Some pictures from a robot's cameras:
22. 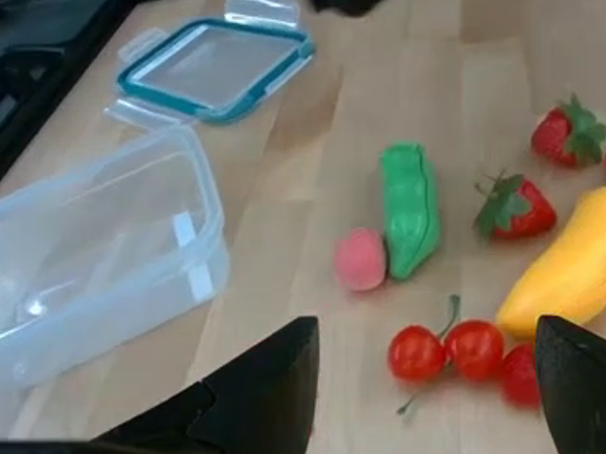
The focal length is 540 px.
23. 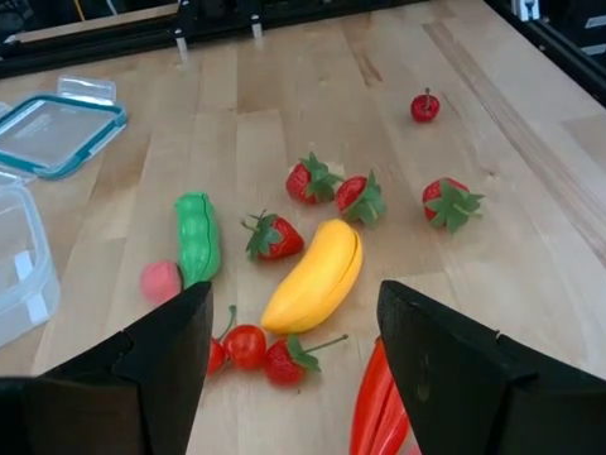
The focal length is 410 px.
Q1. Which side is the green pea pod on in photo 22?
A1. right

